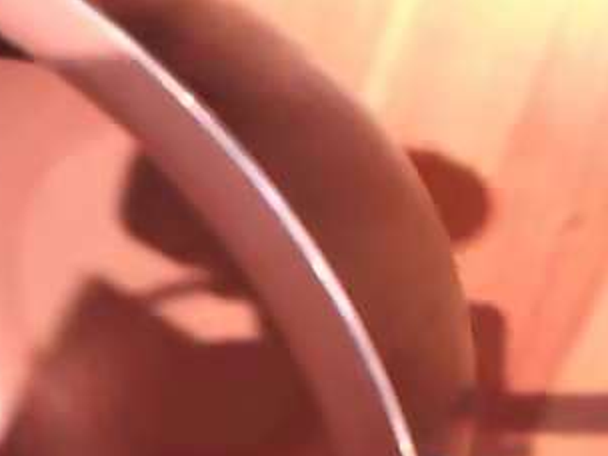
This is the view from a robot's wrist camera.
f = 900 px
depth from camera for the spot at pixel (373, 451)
9.9 cm

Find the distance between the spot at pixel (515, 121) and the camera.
27.4 cm

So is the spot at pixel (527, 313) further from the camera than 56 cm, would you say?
no

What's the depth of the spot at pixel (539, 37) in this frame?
26.5 cm

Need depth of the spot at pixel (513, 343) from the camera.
29.7 cm

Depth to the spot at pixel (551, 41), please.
26.5 cm

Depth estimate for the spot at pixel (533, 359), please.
29.8 cm

